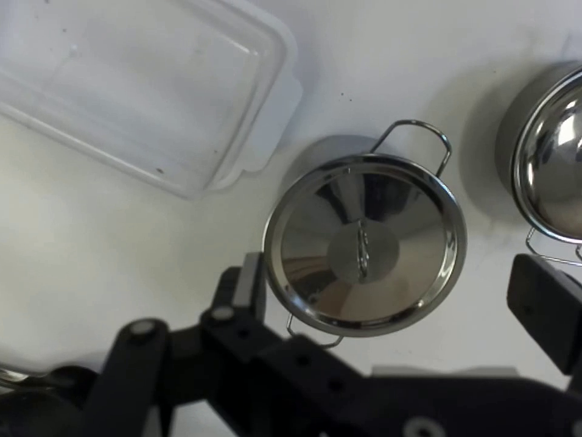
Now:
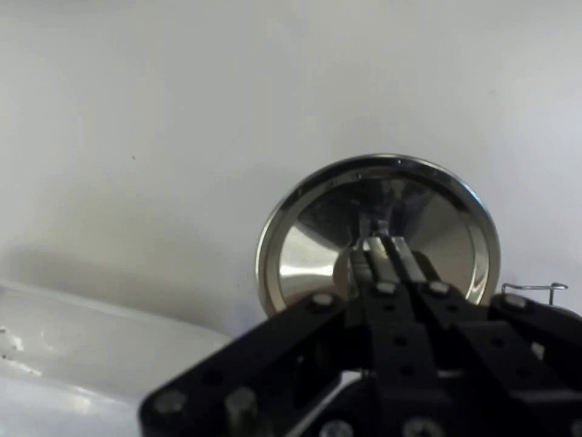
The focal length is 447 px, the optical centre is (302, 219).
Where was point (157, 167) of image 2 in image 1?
out of view
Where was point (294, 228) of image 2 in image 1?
moved
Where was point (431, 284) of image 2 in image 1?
on the gripper
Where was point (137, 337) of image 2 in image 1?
[179, 28]
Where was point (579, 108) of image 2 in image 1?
out of view
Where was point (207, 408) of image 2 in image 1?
on the gripper
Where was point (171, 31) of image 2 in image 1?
out of view
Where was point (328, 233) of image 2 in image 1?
moved
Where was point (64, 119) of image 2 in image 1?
out of view
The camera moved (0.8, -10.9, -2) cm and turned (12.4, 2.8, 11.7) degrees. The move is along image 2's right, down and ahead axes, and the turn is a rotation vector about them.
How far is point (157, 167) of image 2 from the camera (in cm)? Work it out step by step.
Match in image 1: out of view, so can't triangulate
Depth by eye ≈ 27.3 cm
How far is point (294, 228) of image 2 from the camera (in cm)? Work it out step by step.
Match in image 1: it moved, so can't triangulate
Depth by eye ≈ 19.3 cm
